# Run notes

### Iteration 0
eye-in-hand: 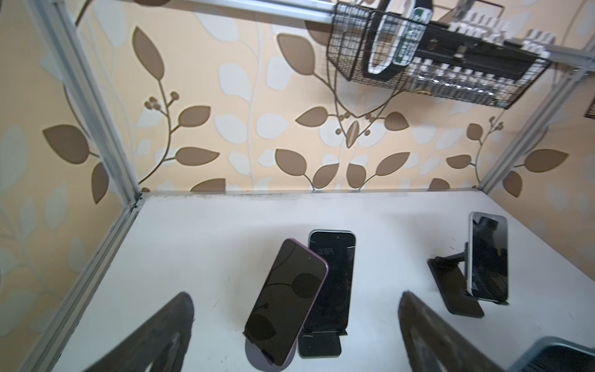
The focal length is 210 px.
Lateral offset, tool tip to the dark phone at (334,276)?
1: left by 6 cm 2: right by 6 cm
2
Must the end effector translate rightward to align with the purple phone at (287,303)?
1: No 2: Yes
1

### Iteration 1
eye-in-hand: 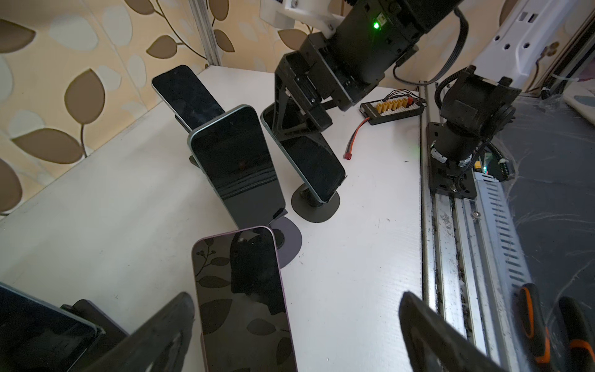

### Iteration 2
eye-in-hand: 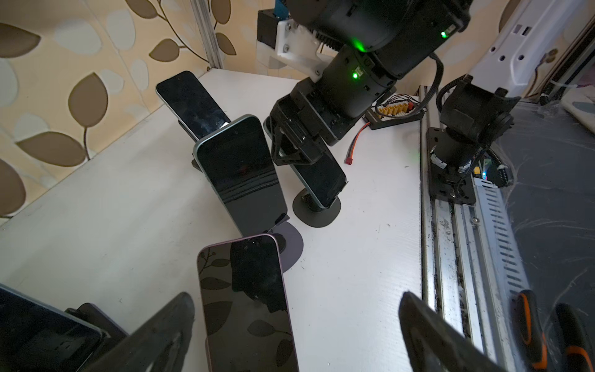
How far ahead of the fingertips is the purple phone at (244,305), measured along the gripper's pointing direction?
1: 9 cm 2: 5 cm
2
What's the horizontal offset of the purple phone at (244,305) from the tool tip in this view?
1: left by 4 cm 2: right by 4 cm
1

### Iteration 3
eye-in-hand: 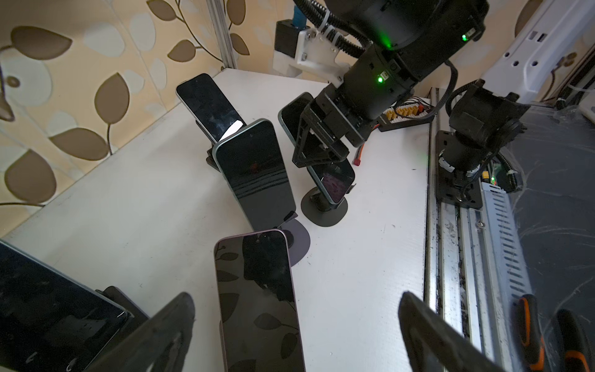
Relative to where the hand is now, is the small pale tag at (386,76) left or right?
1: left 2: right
2
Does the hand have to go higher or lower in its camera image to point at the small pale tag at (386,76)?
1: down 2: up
2
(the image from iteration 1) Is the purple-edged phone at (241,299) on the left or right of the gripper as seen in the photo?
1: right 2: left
2
